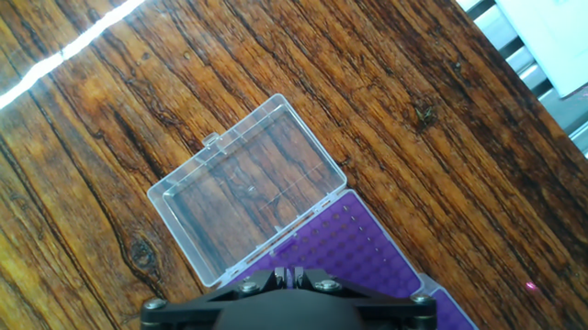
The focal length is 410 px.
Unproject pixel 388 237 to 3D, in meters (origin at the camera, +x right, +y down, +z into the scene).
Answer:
(0.062, 0.052, 0.282)

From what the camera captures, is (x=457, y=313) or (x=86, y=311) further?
(x=86, y=311)

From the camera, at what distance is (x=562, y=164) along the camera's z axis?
1.062 ft

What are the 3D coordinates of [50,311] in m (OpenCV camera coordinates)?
(-0.196, 0.120, 0.331)

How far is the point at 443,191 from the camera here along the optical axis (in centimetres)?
32.6

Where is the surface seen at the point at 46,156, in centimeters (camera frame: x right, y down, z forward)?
(-20.1, -0.4, 33.5)

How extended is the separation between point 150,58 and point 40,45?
0.090 m

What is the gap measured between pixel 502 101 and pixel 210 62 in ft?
0.761

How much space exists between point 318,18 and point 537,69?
177 mm

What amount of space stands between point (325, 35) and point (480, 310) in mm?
247

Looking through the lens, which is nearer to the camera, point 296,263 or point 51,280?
point 296,263

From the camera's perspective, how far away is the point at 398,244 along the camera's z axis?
1.069ft

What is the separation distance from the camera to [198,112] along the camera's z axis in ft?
1.093

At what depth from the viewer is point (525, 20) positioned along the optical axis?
32.7 cm

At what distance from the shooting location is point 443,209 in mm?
325

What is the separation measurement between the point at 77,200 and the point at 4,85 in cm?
11.1

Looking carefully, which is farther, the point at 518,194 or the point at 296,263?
the point at 518,194

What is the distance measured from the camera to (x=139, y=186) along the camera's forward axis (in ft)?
1.093

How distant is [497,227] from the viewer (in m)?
0.323

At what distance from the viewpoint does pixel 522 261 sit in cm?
32.3

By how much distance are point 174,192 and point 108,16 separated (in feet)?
0.502
